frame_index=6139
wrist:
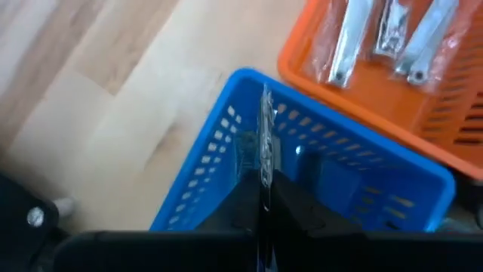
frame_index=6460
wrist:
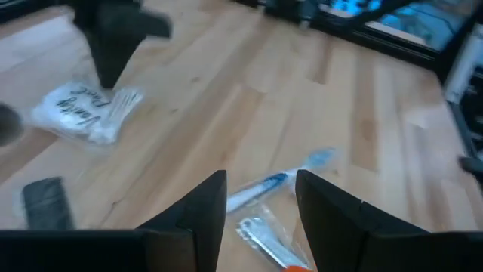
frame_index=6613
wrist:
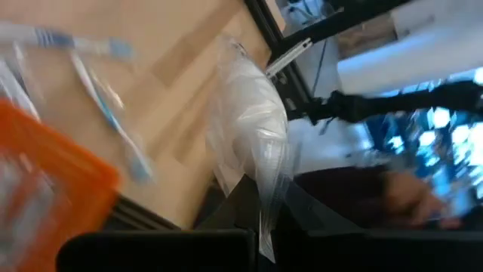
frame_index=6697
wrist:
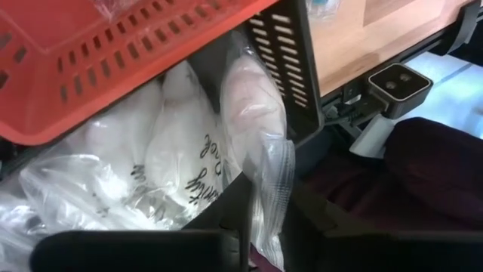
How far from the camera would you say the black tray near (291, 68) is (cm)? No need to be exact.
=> 17 cm
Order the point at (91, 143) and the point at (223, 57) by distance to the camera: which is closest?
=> The point at (91, 143)
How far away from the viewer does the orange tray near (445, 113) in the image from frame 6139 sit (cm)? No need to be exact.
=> 14 cm
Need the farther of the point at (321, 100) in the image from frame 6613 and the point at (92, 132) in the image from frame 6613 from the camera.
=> The point at (321, 100) in the image from frame 6613
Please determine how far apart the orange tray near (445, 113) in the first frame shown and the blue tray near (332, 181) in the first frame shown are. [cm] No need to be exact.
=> 8 cm
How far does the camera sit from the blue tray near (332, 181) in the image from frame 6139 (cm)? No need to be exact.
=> 17 cm
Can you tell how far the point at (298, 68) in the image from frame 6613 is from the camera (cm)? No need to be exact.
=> 75 cm
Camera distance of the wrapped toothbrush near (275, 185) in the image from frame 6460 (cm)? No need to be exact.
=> 27 cm
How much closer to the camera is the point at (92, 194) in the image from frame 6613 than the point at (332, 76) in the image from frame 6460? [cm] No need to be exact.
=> 23 cm
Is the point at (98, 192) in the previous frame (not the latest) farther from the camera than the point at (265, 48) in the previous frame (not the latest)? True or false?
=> False
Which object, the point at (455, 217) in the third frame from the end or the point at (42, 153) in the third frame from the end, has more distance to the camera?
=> The point at (455, 217) in the third frame from the end
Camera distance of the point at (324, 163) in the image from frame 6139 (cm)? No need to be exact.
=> 17 cm
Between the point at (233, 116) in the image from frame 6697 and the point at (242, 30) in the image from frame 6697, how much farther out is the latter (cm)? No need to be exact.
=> 6 cm
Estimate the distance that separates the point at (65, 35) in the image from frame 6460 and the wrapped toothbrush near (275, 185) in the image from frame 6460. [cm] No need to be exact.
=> 40 cm
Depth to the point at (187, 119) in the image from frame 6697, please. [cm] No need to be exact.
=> 12 cm
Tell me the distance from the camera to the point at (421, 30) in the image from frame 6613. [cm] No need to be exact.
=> 375 cm
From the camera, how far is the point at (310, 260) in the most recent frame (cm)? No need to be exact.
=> 6 cm
